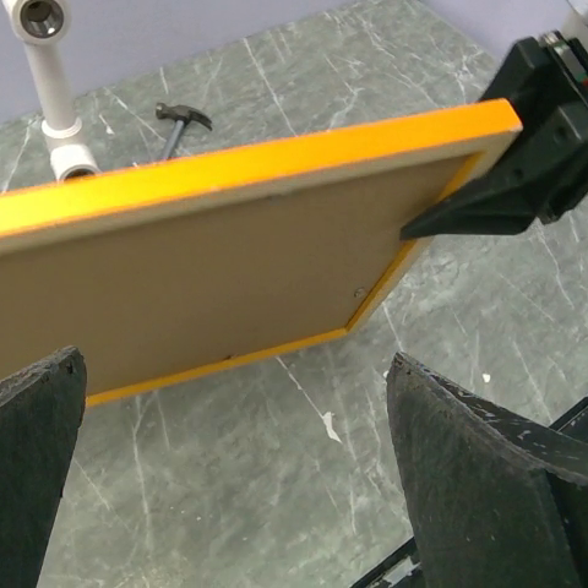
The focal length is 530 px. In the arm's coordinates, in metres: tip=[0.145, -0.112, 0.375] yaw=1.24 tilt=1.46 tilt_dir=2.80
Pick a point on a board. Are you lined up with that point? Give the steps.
Board: pixel (192, 263)
Where the gripper would land if lowered vertically: (220, 544)
Offset right in the image ~ -0.025 m
Offset up in the image ~ 0.122 m
Image right, in the arm's axes = (cos(yaw), sin(yaw)) = (cos(1.24), sin(1.24)) = (0.325, 0.946)
Image up, in the arm's axes = (-sin(yaw), cos(yaw)) = (-0.946, 0.325)
Move = offset right * image right + offset up * image up = -0.025 * (0.325, 0.946) + 0.122 * (-0.946, 0.325) = (-0.124, 0.016) m
Goal = tip + move = (0.145, -0.112) + (-0.124, 0.016) = (0.021, -0.096) m
Length of the move = sqrt((-0.124)**2 + 0.016**2) = 0.125 m
Lined up (within 0.02 m)? 0.125 >= 0.02, so no
